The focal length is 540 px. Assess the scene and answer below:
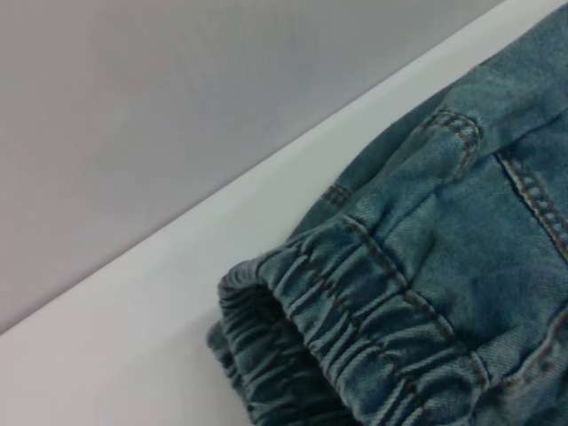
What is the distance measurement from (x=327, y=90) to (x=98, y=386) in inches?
7.75

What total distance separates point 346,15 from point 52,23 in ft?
0.442

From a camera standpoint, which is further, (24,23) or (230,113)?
(230,113)

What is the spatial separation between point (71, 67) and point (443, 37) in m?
0.209

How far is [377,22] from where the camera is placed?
11.03 inches

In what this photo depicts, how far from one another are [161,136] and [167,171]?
25 millimetres

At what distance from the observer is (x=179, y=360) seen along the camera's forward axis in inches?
10.69

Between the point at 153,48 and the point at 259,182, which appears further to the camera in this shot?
the point at 259,182

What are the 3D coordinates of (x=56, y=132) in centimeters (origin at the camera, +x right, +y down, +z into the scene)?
(-9.6, -3.6, 23.7)

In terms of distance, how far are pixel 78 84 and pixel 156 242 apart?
108 mm

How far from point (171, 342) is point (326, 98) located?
0.511 ft

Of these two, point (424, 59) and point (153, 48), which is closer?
point (153, 48)

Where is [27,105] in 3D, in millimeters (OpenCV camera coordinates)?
(-102, -45, 222)

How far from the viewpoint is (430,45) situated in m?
0.318

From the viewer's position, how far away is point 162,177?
0.286 m

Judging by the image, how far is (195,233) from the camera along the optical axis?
30.4cm

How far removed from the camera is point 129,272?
30.3 cm

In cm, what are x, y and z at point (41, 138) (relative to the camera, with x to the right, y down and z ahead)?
(-10.2, -3.4, 23.5)

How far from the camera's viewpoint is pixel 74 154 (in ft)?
0.819

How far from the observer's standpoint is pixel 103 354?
0.932ft

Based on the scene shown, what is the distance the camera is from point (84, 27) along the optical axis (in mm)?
210
